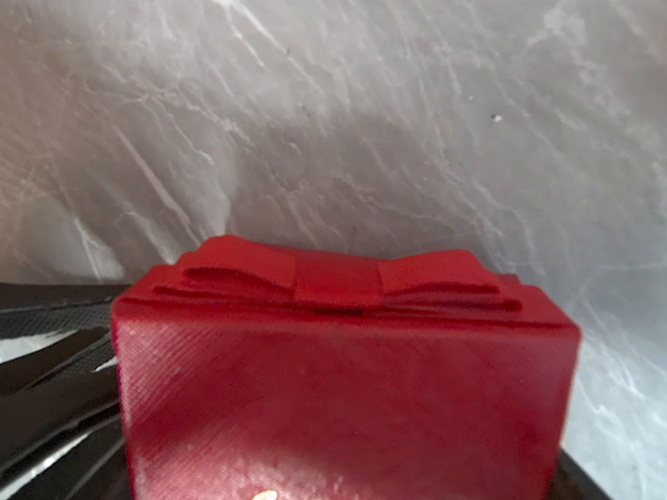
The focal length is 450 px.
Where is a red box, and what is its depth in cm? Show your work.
Pixel: (347, 396)
Edge pixels: (125, 429), (562, 429)
Size in the image = 562 - 125 = 437 px
Real size ≈ 8.0 cm
Depth = focal length * real size / size in the image = 450 * 8.0 / 437 = 8.2 cm
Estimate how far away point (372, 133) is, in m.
0.117
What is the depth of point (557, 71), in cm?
10.7
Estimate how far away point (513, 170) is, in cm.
11.4
